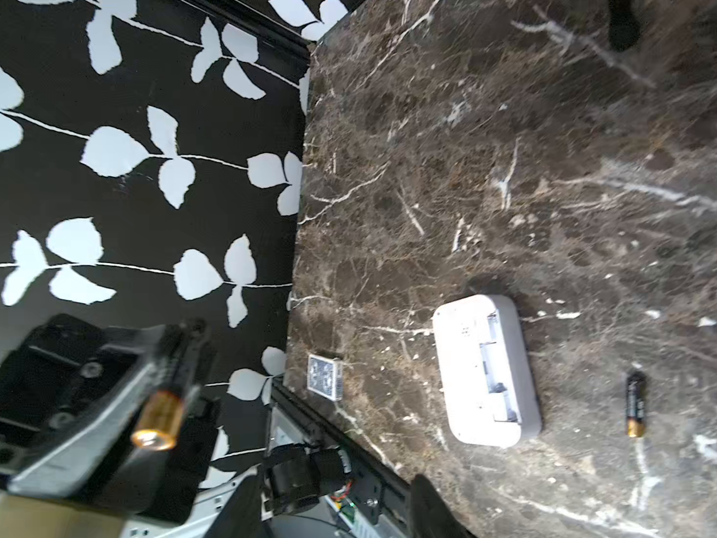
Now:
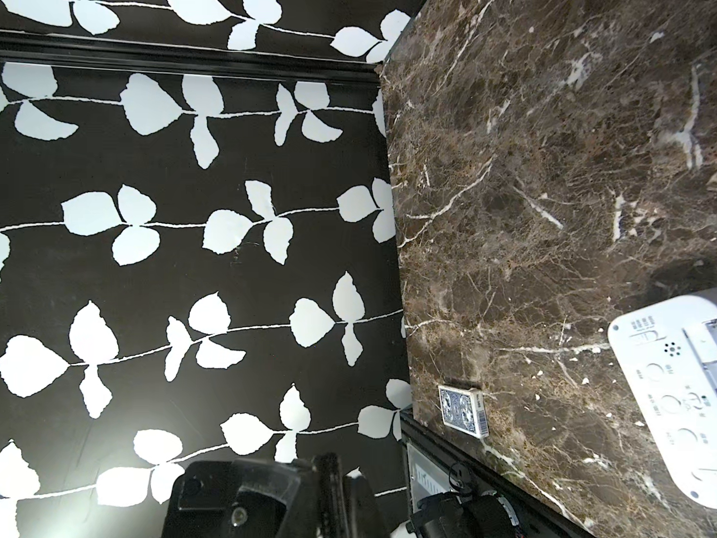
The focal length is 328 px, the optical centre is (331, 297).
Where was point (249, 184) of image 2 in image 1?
[152, 111]
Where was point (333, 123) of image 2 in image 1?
[258, 82]
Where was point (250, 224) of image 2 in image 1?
[146, 154]
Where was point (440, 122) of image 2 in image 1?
[354, 118]
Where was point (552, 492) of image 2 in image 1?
[379, 444]
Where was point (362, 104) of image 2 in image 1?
[290, 74]
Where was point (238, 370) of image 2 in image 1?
[103, 309]
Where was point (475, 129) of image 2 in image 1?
[379, 134]
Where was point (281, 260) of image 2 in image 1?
[176, 204]
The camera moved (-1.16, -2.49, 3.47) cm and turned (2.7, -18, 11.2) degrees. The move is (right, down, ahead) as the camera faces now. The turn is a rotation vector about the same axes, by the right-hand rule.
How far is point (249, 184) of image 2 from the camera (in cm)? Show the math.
Same point in image 1: (152, 111)
Lens distortion: small, but non-square pixels can throw off triangulation
Depth by eye ≈ 67.0 cm
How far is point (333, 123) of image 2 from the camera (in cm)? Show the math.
Same point in image 1: (258, 82)
Lens distortion: small, but non-square pixels can throw off triangulation
Depth by eye ≈ 72.2 cm
